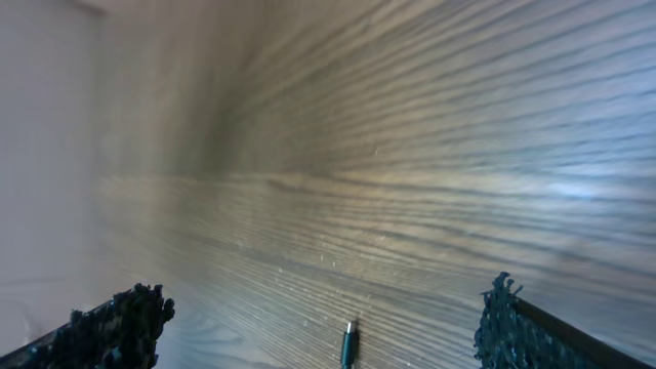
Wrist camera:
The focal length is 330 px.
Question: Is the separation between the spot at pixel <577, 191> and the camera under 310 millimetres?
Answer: Yep

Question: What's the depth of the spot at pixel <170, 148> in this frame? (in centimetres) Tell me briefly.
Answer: The spot at pixel <170, 148> sits 47.4 centimetres from the camera.

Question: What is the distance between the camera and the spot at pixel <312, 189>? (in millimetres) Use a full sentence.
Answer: The spot at pixel <312, 189> lies at roughly 264 millimetres from the camera.

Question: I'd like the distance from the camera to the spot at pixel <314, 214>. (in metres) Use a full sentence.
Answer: The range from the camera to the spot at pixel <314, 214> is 0.262 metres.

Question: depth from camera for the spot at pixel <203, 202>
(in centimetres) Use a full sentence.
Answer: The camera is separated from the spot at pixel <203, 202> by 39.7 centimetres.

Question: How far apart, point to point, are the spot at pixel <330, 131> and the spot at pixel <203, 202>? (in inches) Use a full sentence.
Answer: The direct distance between the spot at pixel <330, 131> and the spot at pixel <203, 202> works out to 8.6 inches.

